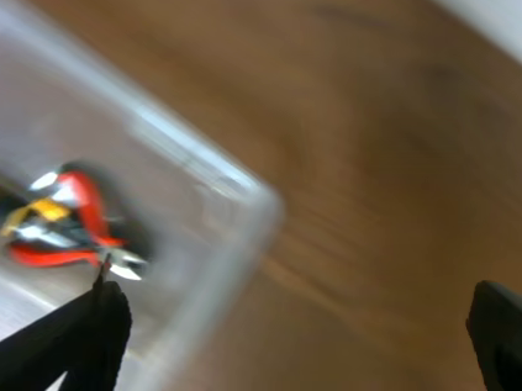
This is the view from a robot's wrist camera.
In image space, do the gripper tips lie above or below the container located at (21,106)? below
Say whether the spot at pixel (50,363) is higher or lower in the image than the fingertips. lower
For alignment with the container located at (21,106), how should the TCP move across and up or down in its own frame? left by 24.0 centimetres; down by 2.4 centimetres
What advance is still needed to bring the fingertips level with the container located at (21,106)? approximately 26.1 centimetres
